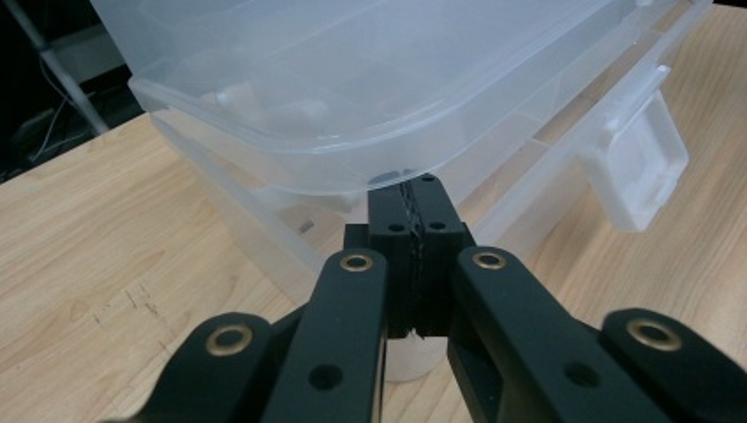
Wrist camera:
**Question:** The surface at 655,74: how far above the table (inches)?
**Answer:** 3.8 in.

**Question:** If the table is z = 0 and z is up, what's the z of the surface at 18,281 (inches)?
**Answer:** 0.0 in.

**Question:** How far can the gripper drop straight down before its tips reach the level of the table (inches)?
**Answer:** 4.6 in.

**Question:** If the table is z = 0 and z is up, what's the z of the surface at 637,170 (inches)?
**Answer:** 2.5 in.

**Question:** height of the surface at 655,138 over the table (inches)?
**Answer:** 2.7 in.

